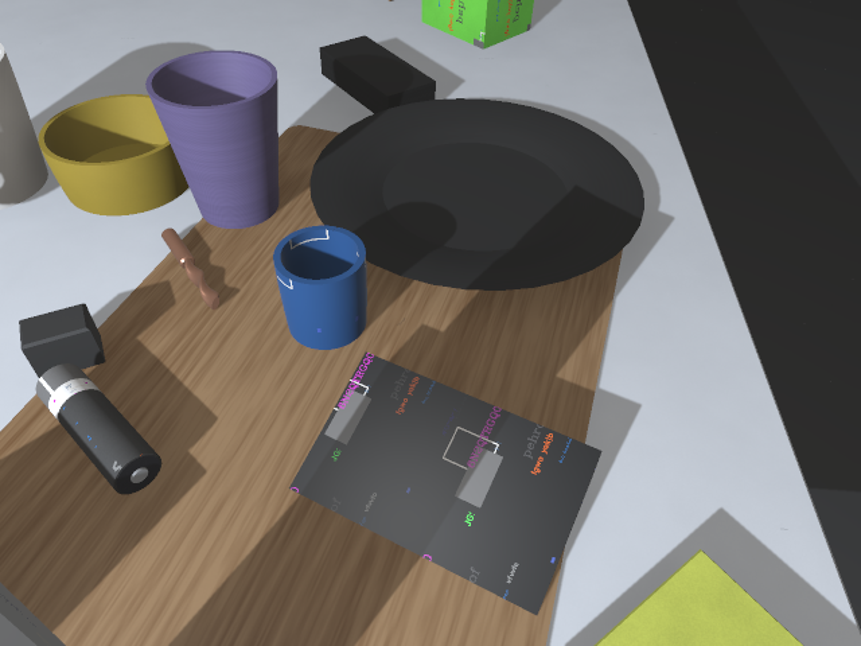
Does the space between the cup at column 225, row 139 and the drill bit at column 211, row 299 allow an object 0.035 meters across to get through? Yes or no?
No.
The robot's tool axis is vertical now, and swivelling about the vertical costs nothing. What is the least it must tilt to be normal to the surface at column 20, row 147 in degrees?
86
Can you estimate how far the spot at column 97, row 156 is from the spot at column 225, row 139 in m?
0.156
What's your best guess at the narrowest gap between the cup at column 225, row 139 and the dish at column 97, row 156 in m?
0.012
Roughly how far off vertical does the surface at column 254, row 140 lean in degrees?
7
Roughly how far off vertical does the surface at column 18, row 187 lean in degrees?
5
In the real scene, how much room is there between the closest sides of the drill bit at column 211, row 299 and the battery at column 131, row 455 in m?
0.070
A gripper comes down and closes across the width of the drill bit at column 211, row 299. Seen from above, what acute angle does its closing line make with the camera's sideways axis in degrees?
37
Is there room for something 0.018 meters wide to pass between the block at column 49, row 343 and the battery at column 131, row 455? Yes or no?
No.
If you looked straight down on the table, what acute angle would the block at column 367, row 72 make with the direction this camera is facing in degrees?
38
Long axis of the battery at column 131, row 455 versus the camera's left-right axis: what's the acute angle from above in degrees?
43
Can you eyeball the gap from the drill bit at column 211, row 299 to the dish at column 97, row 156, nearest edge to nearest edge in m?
0.037
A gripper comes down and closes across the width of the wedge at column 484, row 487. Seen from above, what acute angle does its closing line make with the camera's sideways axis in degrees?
64
